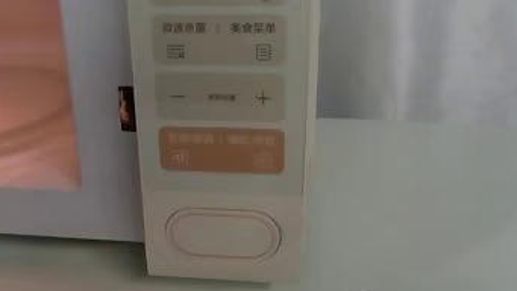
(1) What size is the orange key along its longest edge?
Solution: 5.8 cm
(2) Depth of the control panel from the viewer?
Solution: 25.8 cm
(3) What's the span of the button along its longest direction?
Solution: 5.8 cm
